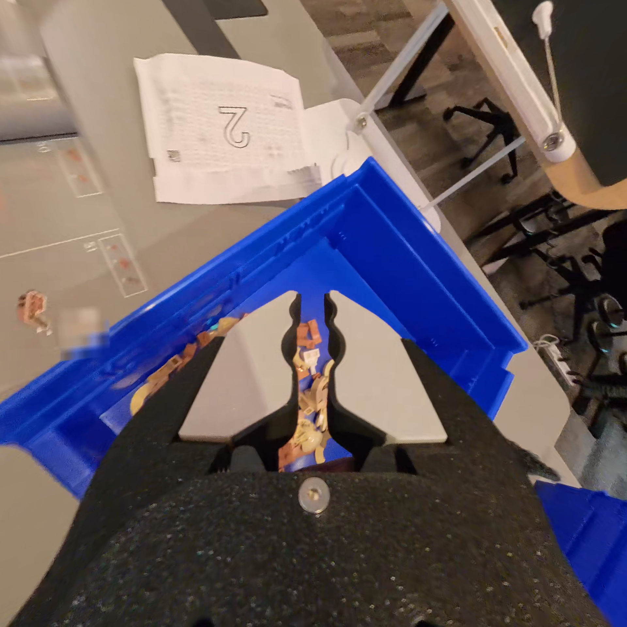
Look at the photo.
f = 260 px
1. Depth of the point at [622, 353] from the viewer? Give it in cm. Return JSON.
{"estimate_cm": 199.0}
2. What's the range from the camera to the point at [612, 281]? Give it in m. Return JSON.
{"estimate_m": 1.391}
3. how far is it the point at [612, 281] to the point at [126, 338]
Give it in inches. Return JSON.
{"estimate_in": 82.7}
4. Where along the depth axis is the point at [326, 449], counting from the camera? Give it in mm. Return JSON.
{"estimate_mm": 249}
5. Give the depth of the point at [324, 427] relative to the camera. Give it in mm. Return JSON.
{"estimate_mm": 246}
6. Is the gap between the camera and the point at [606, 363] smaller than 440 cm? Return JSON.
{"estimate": true}
